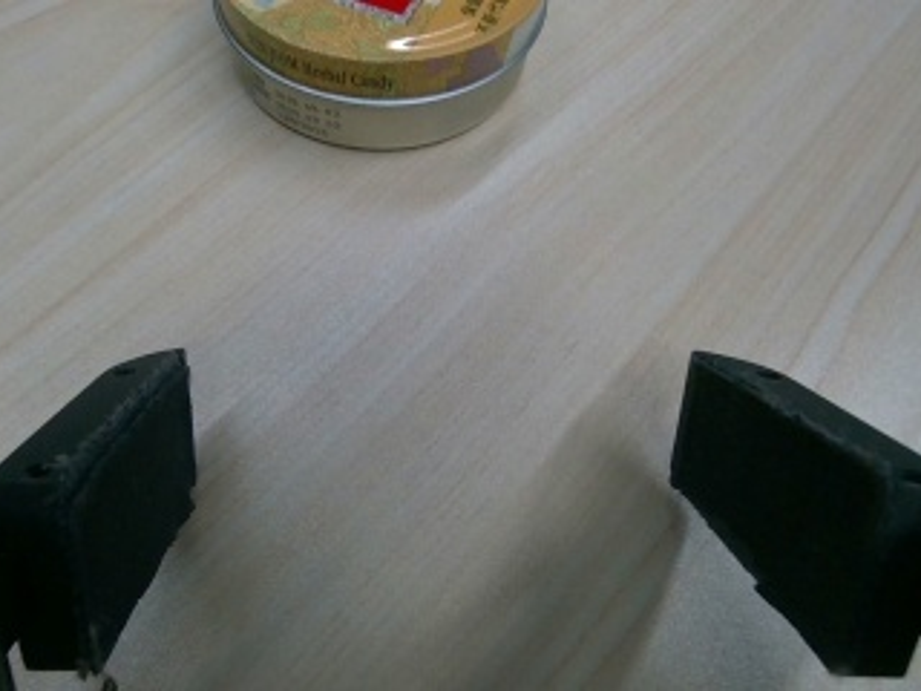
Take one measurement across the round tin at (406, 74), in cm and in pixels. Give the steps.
Real span: about 5.6 cm
Edges: (243, 74), (516, 74)
Span in the image = 516 - 243 = 273 px
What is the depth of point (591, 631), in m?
0.097
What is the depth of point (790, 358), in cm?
11.6
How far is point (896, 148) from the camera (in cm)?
13.7
